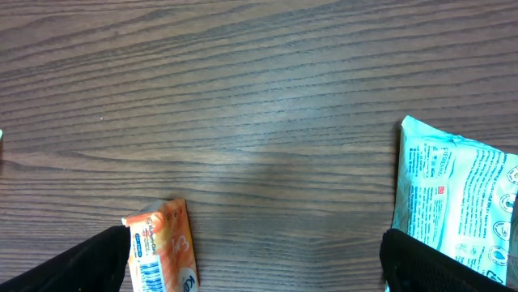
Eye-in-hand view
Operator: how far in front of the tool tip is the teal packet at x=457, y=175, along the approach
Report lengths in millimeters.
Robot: Approx. 79 millimeters
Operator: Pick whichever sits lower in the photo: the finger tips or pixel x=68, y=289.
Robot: Pixel x=68, y=289
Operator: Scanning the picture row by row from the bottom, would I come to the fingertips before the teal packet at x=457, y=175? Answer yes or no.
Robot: Yes
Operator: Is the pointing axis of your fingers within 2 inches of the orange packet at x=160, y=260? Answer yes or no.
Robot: No
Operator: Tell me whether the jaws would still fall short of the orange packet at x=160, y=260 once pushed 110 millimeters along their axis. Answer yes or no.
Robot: No
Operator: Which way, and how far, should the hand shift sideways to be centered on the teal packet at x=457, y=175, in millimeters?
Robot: 134 millimeters right
